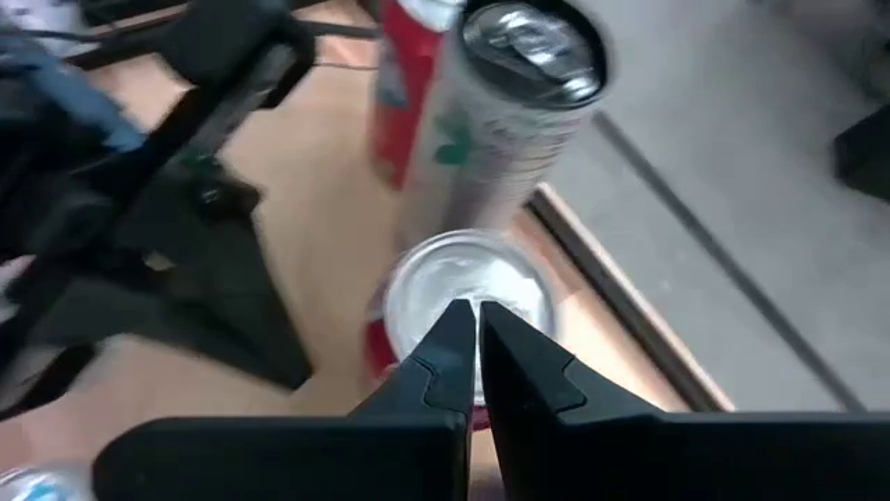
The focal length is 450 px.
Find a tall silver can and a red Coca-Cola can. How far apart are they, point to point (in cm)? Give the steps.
Tall silver can: pixel (520, 77), depth ≈ 13.5 cm
Red Coca-Cola can: pixel (467, 265), depth ≈ 14.1 cm
Gap in the image plane ≈ 5.9 cm
Depth gap = 14.1 − 13.5 = 0.6 cm
Distance = √(gap in the image plane² + depth gap²) = √(5.9² + 0.6²) = 5.9 cm
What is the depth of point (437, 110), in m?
0.156
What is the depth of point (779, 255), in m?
1.654
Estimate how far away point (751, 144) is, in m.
1.877
